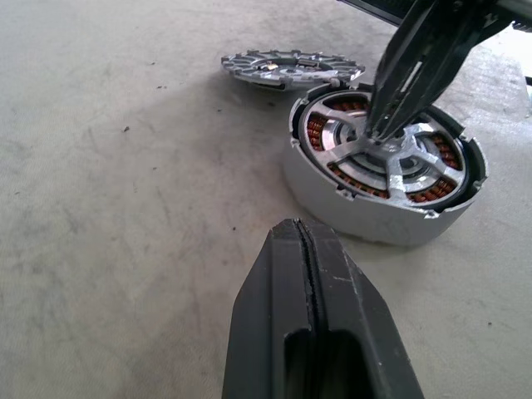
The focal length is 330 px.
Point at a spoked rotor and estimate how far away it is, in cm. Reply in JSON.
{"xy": [291, 67], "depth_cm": 20.3}
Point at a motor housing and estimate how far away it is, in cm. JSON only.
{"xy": [382, 170], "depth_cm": 14.3}
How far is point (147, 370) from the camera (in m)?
0.10
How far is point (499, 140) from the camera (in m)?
0.19
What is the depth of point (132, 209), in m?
0.13
